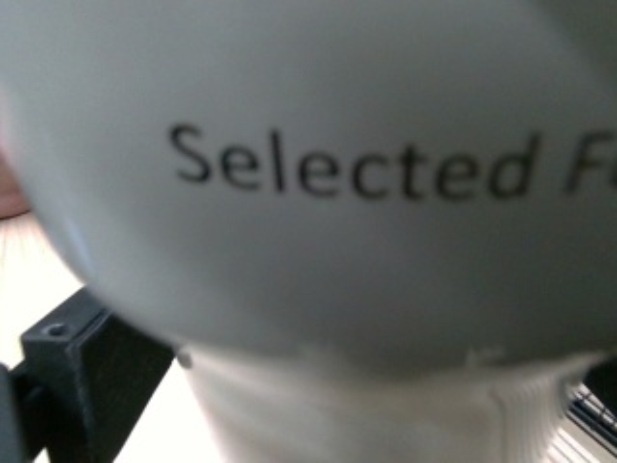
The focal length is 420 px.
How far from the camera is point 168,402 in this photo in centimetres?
19.7

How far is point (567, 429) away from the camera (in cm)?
17.3

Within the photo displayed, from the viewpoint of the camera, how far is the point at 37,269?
0.291m

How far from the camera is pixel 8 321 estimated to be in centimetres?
25.0

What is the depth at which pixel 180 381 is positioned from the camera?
207 mm
